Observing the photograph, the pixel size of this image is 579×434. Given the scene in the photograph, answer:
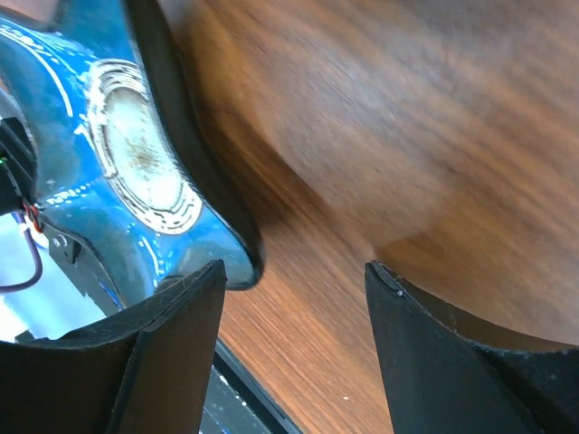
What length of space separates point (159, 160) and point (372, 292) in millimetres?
140

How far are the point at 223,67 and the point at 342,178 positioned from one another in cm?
7.4

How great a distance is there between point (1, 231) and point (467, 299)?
1.947ft

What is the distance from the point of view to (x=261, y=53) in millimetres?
144

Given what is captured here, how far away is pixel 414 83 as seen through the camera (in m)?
0.116

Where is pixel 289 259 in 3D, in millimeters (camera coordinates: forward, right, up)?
(187, -4, -19)

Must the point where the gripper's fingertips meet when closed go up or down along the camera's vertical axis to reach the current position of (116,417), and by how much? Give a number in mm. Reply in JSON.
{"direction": "down", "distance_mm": 18}

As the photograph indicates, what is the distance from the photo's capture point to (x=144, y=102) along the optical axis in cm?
18.8

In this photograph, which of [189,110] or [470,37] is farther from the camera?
[189,110]

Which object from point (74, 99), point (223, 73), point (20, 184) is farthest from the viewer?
point (20, 184)

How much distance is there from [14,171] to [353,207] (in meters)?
0.339

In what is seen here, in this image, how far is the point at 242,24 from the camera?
0.471 feet

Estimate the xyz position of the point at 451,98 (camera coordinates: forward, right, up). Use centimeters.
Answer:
(11.2, 4.9, 3.9)

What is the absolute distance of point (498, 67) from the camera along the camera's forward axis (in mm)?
102

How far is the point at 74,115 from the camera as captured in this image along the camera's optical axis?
222 mm

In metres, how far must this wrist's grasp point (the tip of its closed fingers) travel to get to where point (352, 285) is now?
0.037

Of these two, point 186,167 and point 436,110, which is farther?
point 186,167

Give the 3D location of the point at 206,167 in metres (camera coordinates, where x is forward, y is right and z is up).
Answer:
(0.157, -0.040, 0.024)

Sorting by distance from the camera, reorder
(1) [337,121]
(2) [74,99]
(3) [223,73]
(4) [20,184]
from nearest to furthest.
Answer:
1. (1) [337,121]
2. (3) [223,73]
3. (2) [74,99]
4. (4) [20,184]

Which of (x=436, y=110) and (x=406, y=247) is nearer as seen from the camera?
(x=436, y=110)

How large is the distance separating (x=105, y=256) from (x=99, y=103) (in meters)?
0.100

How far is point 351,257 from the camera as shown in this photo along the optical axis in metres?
0.163

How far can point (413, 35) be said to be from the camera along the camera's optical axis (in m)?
0.110

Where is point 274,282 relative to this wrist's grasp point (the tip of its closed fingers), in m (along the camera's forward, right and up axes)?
(0.053, -0.011, -0.016)

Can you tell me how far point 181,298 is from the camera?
0.098 meters

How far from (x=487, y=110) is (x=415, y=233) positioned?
0.051 metres

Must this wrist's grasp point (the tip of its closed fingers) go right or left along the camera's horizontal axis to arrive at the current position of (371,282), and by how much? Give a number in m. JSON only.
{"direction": "right", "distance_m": 0.030}
